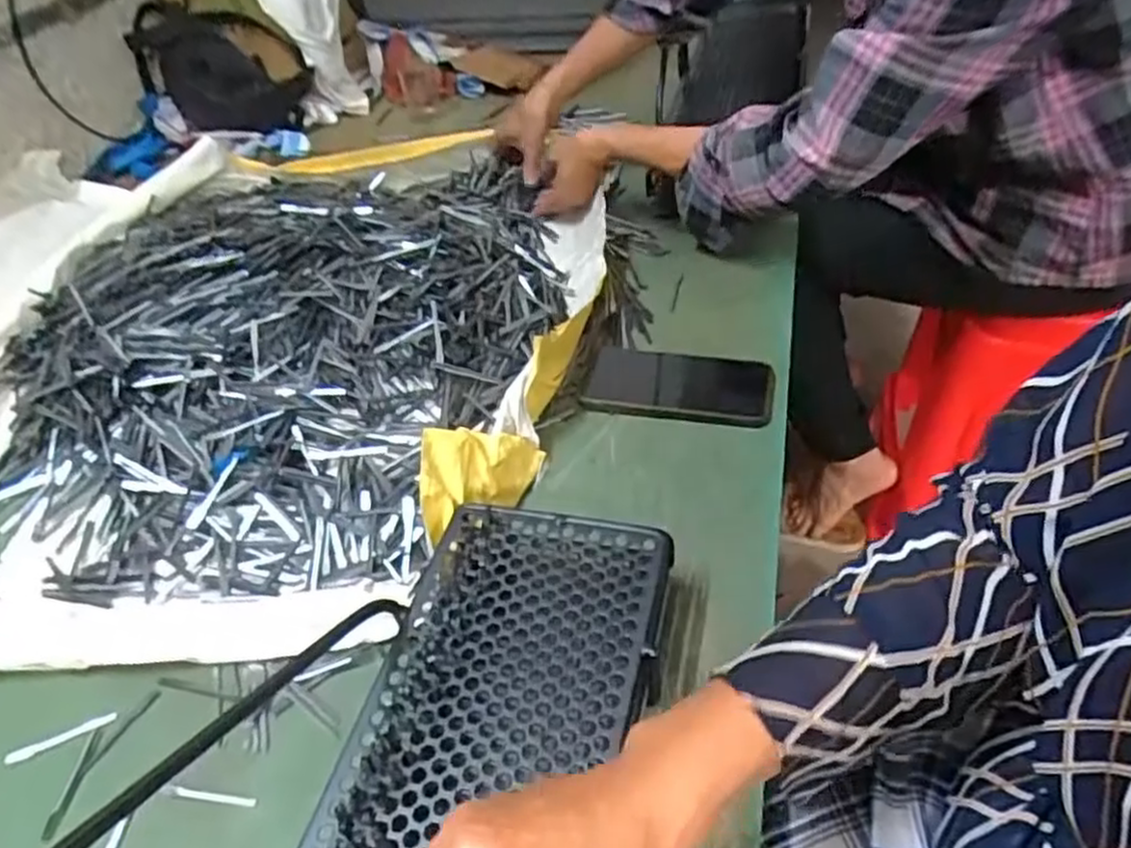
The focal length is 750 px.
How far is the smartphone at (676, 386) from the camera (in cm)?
66.0
